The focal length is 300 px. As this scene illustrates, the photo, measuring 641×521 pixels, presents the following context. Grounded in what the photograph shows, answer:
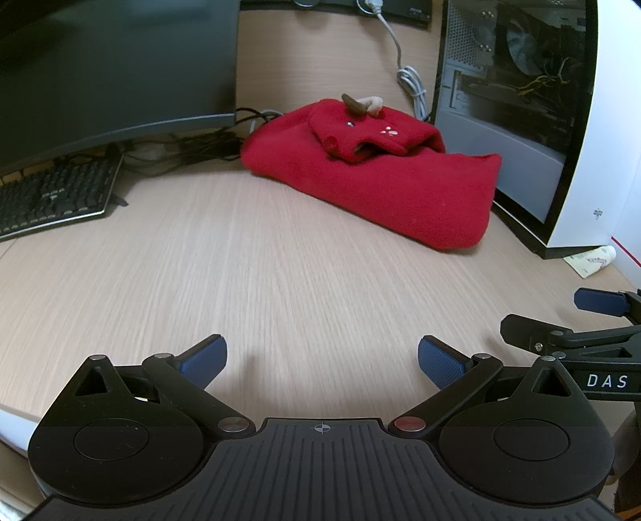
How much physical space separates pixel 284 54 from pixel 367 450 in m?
0.581

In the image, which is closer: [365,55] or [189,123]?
[189,123]

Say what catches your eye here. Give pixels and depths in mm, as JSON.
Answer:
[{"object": "red fleece garment", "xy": [384, 176], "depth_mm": 325}, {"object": "wooden desk", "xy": [280, 281], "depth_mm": 238}, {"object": "dark monitor", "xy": [112, 68], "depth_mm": 249}]

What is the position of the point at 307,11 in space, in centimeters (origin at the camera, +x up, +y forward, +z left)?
(45.3, 40.7, 2.5)

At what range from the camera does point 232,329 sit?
195mm

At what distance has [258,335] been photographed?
191mm

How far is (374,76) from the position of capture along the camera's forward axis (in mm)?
509

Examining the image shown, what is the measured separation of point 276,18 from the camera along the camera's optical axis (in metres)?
0.406

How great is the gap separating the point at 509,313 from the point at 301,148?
1.009 ft

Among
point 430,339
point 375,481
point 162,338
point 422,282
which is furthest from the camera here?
point 422,282

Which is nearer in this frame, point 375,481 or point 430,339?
point 375,481

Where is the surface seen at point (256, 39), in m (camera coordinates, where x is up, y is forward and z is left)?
(0.394, 0.423, 0.116)

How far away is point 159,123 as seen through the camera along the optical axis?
0.304 metres

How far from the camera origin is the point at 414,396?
0.160 meters

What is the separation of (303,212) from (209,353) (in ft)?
0.806

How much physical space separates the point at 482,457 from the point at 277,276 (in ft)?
0.694

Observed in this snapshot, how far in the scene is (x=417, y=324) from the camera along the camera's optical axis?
209 millimetres

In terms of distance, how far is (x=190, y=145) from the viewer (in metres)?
0.482
